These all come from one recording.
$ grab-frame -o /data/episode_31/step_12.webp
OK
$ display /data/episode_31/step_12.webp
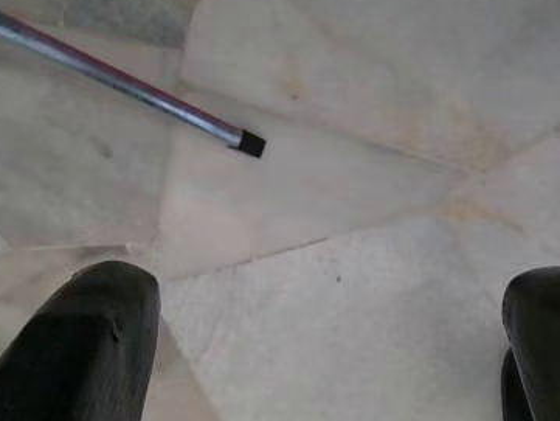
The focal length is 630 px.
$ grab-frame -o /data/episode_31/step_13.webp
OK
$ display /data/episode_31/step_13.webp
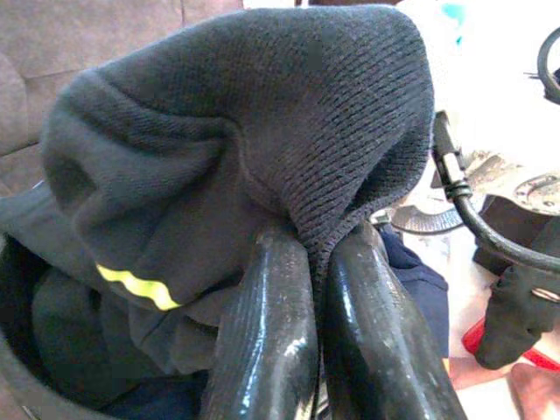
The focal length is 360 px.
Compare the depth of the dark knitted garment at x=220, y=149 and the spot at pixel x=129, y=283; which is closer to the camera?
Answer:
dark knitted garment at x=220, y=149
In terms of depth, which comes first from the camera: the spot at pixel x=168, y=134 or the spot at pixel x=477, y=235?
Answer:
spot at pixel x=168, y=134
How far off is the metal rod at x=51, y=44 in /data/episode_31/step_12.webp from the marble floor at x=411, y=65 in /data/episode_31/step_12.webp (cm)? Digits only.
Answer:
35.2
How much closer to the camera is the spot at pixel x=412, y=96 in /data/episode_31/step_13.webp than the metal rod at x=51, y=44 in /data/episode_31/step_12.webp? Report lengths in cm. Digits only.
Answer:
46.3
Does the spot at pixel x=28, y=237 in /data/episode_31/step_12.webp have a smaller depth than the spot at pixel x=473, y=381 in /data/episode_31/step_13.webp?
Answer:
yes
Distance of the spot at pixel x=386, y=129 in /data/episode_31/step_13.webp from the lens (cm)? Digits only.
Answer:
7.0
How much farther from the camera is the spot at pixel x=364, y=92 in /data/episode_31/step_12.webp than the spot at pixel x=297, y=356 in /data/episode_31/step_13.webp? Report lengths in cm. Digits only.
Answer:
62.1
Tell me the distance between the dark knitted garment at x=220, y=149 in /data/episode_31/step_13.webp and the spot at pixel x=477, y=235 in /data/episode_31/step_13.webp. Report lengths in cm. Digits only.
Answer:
10.2
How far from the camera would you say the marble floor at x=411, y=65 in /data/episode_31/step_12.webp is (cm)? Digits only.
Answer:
66.4
